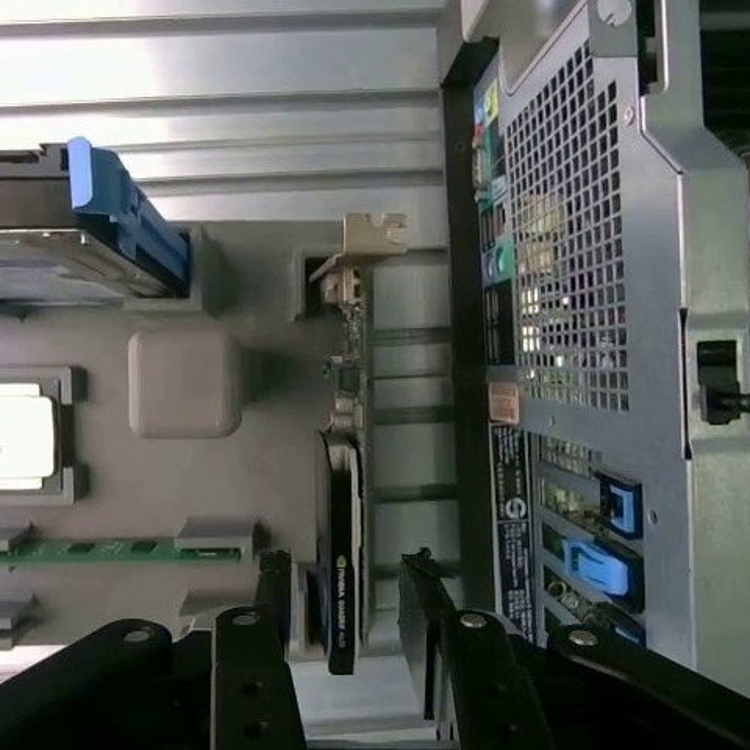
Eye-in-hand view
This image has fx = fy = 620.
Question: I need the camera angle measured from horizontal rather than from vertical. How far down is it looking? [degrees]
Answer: About 83 degrees.

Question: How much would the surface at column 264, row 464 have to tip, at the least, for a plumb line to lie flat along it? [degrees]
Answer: About 89 degrees.

